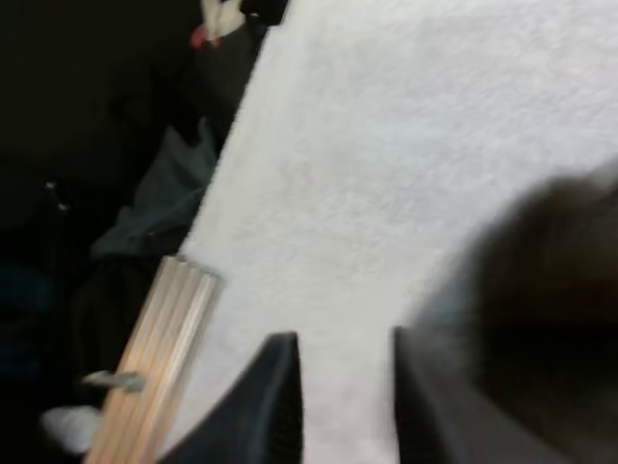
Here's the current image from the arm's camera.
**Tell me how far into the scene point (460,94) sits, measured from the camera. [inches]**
14.0 inches

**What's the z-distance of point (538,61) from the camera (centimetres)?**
33.3 centimetres

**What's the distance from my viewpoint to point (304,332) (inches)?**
14.8 inches

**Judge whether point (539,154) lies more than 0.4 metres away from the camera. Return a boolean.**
false

